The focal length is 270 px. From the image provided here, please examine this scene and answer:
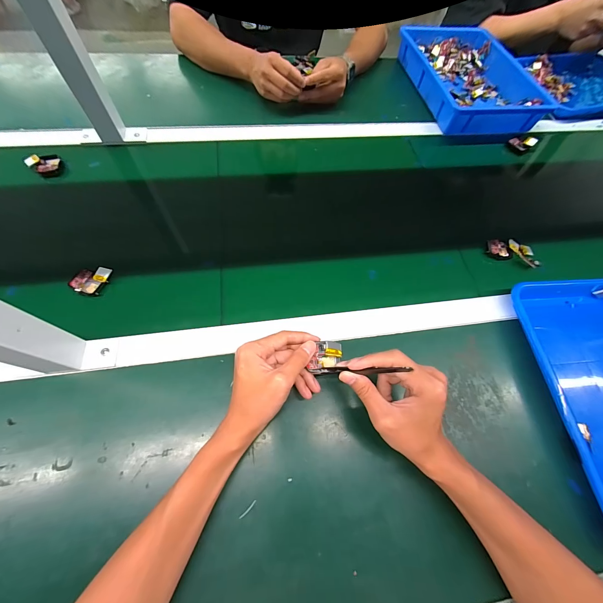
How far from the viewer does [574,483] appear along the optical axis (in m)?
0.339

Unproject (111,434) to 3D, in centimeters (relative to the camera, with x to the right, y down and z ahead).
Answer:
(-22.4, 15.7, 32.3)

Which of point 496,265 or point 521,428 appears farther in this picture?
point 496,265

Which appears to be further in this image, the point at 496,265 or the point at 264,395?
the point at 496,265

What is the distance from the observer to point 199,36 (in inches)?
23.58

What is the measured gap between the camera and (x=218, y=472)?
27.0cm

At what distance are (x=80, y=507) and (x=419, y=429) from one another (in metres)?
0.363

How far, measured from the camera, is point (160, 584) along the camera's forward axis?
9.32 inches

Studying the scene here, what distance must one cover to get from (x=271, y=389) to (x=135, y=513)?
7.79 inches

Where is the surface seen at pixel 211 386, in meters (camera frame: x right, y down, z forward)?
(-0.115, 0.109, 0.350)

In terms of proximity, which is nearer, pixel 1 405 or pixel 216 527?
pixel 216 527

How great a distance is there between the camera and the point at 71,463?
30.6 cm

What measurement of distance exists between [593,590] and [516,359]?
0.247m

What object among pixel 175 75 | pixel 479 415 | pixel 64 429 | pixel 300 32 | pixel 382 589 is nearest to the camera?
pixel 382 589

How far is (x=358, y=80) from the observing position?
72.7 cm

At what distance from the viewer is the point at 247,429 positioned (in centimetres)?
28.3

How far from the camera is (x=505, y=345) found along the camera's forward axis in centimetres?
42.0

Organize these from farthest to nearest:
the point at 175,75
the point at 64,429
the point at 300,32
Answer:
the point at 300,32 → the point at 175,75 → the point at 64,429

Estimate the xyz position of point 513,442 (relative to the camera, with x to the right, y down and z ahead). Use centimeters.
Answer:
(27.4, 18.2, 35.4)

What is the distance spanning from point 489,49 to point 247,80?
63.1 centimetres

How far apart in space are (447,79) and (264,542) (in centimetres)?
101.0

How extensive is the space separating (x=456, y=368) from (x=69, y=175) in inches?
29.13

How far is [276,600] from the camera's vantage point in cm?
27.4
